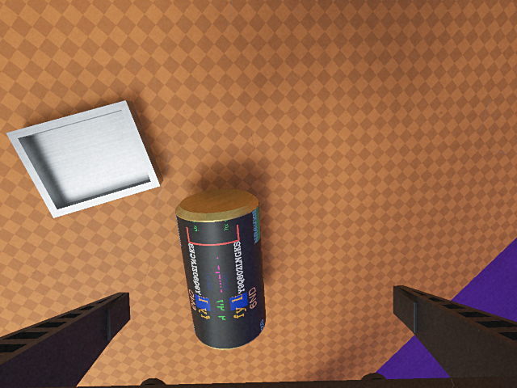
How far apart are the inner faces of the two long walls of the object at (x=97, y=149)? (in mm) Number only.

57

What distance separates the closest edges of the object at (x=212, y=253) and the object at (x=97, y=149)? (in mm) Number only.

21

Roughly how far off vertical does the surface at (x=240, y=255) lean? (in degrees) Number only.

67

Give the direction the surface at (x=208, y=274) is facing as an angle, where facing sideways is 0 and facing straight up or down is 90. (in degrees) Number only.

69

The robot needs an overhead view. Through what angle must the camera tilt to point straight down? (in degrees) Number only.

20

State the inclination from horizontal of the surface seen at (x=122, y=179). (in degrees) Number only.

0

